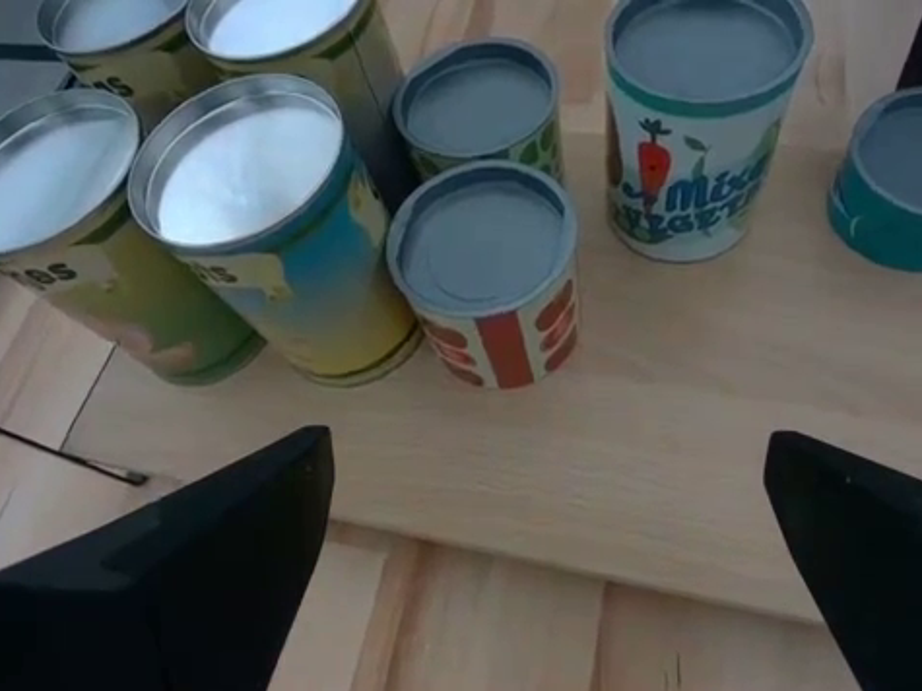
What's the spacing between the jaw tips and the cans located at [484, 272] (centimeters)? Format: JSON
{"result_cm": 11.0}
